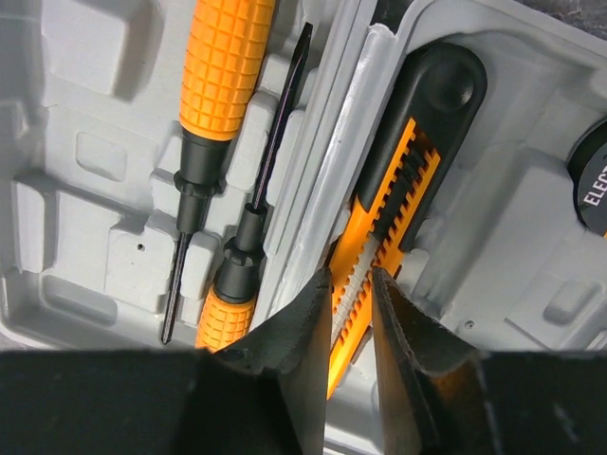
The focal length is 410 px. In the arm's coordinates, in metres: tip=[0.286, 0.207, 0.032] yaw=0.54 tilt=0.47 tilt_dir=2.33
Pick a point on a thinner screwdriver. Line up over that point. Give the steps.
Thinner screwdriver: pixel (230, 27)
Where the gripper would land: (353, 272)
Offset right in the image ~ -0.035 m
Offset up in the image ~ 0.082 m
Image right, in the arm's axes = (cos(yaw), sin(yaw)) = (cos(0.54), sin(0.54)) = (0.858, 0.514)
Image up, in the arm's axes = (-sin(yaw), cos(yaw)) = (-0.514, 0.858)
Move = offset right * image right + offset up * image up = -0.035 * (0.858, 0.514) + 0.082 * (-0.514, 0.858) = (-0.072, 0.052) m
Target = tip + move = (0.286, 0.207) + (-0.072, 0.052) = (0.214, 0.259) m
Length of the move = sqrt((-0.072)**2 + 0.052**2) = 0.089 m
Lined up to begin with (within 0.02 m)? 0.089 >= 0.02, so no
